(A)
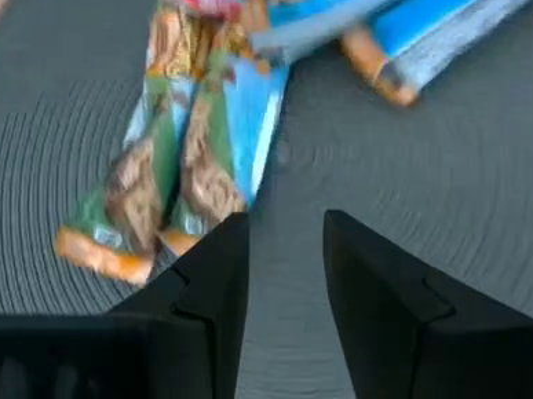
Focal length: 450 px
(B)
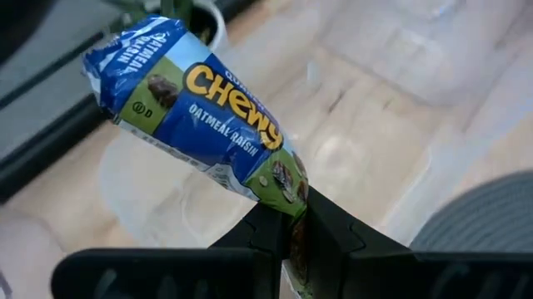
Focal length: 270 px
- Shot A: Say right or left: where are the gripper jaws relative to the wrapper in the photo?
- right
